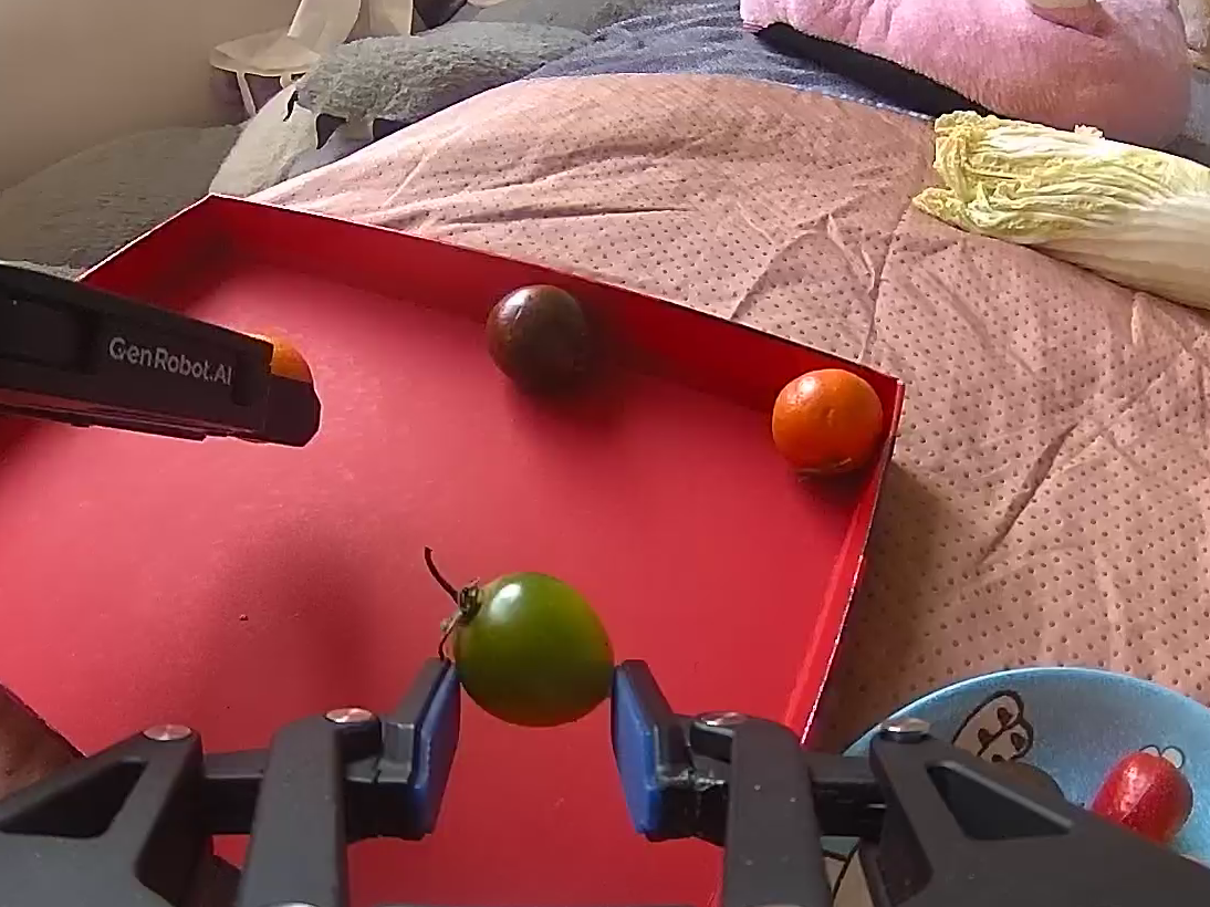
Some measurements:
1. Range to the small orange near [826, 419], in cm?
26.0 centimeters, roughly.
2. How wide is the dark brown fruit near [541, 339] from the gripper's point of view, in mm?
Best guess: 38 millimeters.
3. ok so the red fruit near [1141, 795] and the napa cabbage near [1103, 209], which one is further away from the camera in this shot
The farther one is the napa cabbage.
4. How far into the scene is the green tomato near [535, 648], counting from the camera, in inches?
The depth is 5.3 inches.
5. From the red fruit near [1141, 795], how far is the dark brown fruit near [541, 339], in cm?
24.8 centimeters
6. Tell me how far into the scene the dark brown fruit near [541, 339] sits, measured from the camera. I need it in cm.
29.8 centimeters from the camera.
